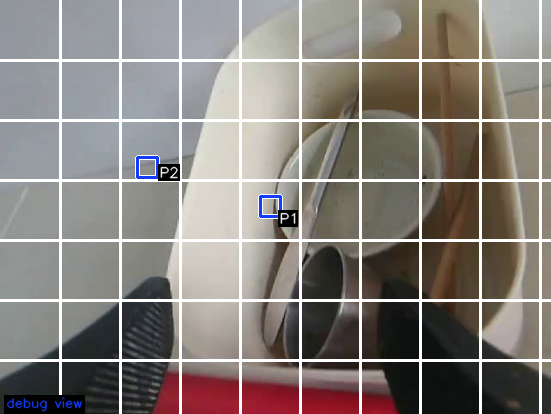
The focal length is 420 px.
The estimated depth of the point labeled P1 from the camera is 0.343 meters.
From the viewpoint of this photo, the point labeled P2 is 0.543 meters away.
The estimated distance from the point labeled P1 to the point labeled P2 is 0.259 meters.
